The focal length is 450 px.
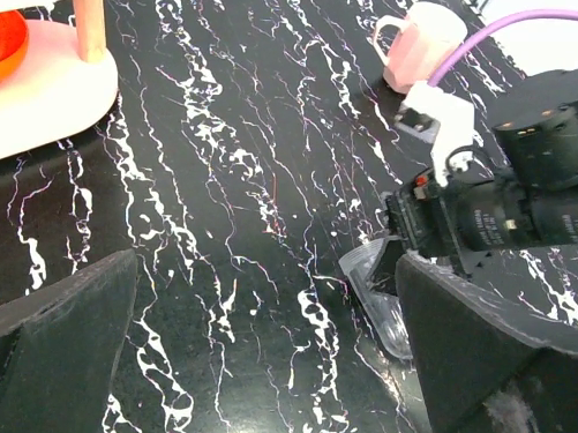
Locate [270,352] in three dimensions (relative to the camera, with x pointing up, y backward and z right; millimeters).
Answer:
(-129, -432, -18)

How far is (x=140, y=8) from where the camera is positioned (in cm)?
62.6

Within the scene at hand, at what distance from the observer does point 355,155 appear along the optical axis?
592 millimetres

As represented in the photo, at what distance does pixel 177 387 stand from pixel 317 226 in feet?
0.748

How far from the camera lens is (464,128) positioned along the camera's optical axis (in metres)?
0.351

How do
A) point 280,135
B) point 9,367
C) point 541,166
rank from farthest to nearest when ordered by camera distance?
point 280,135 → point 541,166 → point 9,367

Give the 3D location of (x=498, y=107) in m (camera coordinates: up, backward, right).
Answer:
(0.069, -0.289, 0.134)

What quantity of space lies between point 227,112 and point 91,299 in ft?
1.594

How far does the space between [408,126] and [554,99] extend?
114mm

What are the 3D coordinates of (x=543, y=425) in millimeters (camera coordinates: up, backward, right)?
(-33, -74, 41)

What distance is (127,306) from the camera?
0.460ft

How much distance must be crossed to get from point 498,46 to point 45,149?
778 mm

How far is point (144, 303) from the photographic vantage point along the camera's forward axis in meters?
0.423

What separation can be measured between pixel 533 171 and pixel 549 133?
0.031m

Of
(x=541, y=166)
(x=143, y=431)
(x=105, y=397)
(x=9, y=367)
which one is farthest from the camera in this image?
(x=143, y=431)

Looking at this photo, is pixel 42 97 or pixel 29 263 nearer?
pixel 29 263

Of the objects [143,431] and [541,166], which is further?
[143,431]

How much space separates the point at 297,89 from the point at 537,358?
58.7 cm

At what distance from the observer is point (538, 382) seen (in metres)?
0.075

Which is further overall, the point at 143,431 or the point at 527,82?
the point at 143,431

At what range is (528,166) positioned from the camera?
283 millimetres

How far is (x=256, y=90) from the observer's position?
1.981 feet

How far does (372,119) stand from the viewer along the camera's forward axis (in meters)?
0.636
